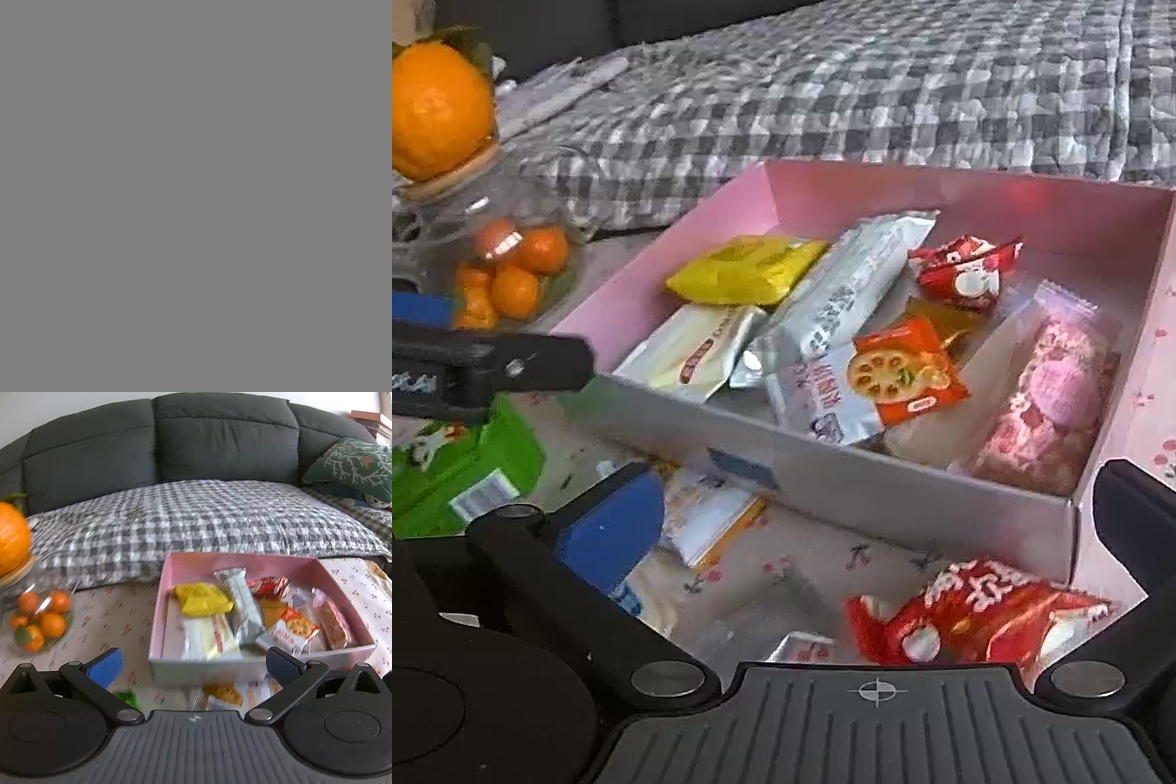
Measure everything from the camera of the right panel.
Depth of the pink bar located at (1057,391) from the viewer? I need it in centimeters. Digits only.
24.2
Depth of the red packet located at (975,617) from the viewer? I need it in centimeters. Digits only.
17.9
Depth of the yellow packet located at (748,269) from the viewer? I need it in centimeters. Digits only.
34.2
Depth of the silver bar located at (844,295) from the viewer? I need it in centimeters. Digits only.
33.1
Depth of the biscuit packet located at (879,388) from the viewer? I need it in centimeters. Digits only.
27.1
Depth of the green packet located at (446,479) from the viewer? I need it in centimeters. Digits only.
28.5
